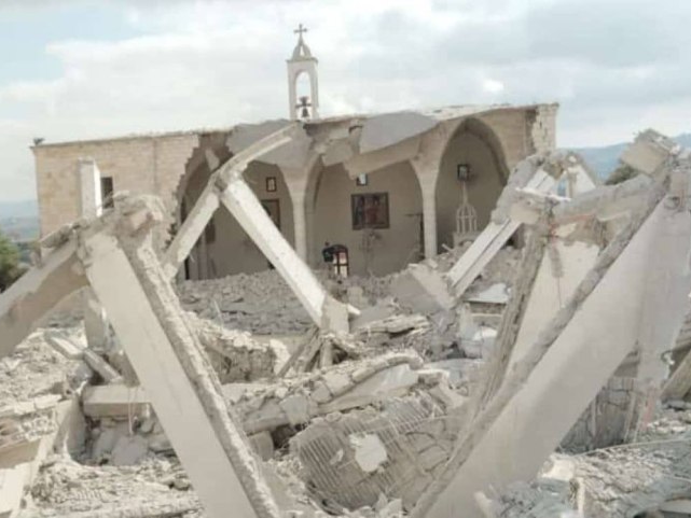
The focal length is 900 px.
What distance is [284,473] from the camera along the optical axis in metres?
7.43

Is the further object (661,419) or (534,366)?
(661,419)

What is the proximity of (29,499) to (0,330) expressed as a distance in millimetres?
2689

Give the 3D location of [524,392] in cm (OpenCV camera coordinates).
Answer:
(111, 83, 558)

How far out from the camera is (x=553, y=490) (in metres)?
5.30

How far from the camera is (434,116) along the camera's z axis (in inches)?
795

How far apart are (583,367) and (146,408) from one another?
655 centimetres

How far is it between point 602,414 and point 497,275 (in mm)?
10342

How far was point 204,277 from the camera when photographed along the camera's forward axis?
24827 mm

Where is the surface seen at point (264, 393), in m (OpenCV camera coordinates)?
(-0.87, 1.45, 9.74)

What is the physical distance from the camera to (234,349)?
541 inches

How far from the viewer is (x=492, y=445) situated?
5642 millimetres

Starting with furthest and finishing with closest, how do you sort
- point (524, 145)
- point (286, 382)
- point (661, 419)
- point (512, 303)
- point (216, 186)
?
point (524, 145)
point (216, 186)
point (286, 382)
point (661, 419)
point (512, 303)

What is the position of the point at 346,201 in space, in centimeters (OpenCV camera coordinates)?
(3, -159, 2505)

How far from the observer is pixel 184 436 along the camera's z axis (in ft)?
18.4

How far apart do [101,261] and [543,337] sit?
2.84 metres

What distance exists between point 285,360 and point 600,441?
670 centimetres

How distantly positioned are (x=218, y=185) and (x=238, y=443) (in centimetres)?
935

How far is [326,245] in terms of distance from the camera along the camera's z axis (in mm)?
25023

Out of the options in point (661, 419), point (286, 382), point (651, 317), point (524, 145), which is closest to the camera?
point (651, 317)

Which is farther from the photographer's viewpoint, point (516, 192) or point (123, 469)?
point (123, 469)

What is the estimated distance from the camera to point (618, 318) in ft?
18.1

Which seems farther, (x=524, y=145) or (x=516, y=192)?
(x=524, y=145)
